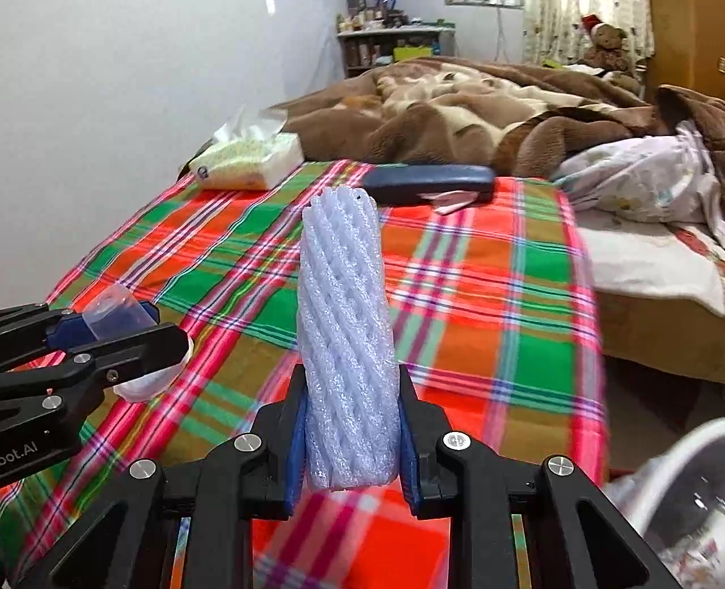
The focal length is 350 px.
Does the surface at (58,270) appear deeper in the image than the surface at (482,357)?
yes
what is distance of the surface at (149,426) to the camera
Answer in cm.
approximately 19.4 cm
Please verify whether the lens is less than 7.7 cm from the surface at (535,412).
no
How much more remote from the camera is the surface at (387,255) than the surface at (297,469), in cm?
approximately 22.3 cm
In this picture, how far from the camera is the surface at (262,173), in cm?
approximately 40.7 cm
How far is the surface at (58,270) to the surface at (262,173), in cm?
approximately 101.4 cm
